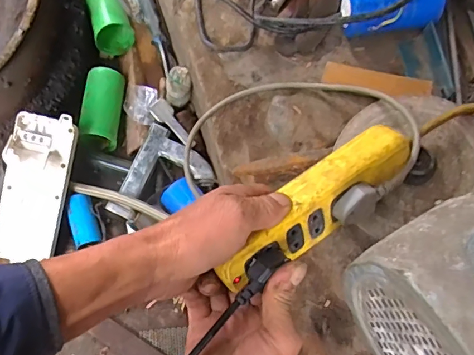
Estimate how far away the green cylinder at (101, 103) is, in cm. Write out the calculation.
Edge pixels: (113, 69), (101, 149)
Physical span ≈ 11.7 cm
Span in the image = √((113 − 101)² + (149 − 69)²) = 81 px
Focal length ≈ 440 px
Depth = focal length × physical span ÷ span in the image = 440 × 11.7 ÷ 81 = 63.6 cm
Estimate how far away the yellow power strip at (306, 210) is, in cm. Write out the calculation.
Edge pixels: (220, 279), (404, 134)
Physical span ≈ 19.2 cm
Span in the image = √((404 − 220)² + (279 − 134)²) = 234 px
Depth = focal length × physical span ÷ span in the image = 440 × 19.2 ÷ 234 = 36.1 cm
